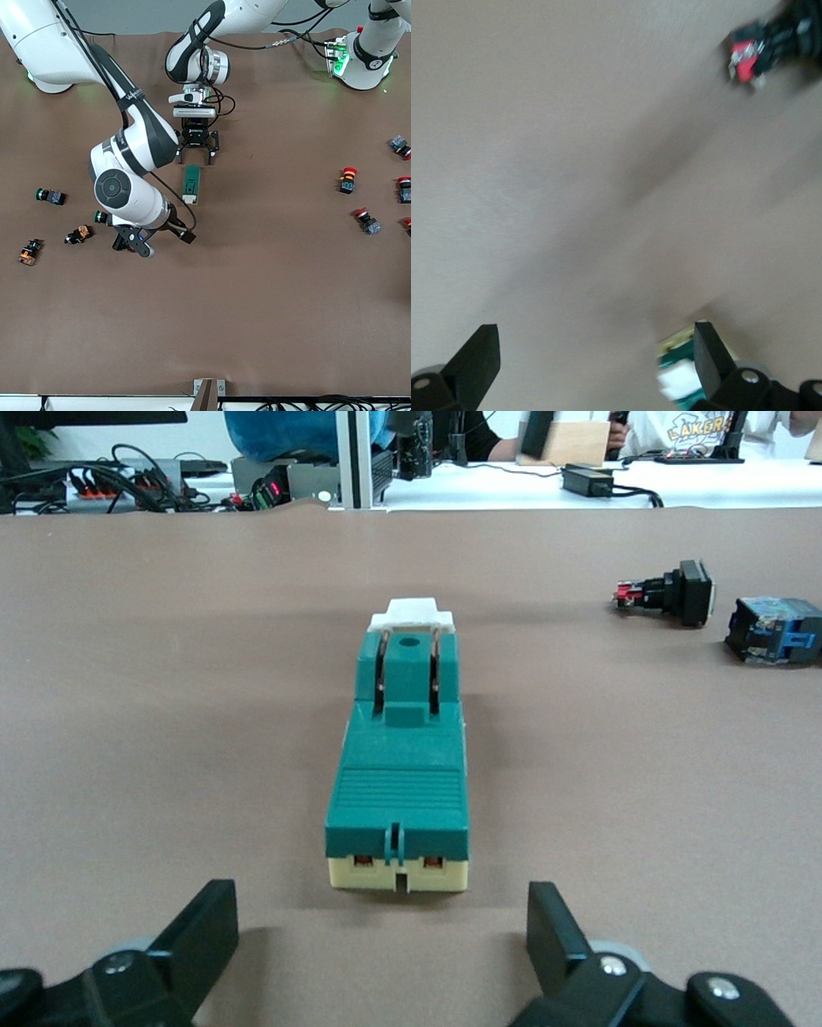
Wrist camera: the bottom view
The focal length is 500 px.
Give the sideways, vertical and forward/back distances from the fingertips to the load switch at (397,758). 0.2 inches to the right, 2.0 inches up and 0.3 inches forward.
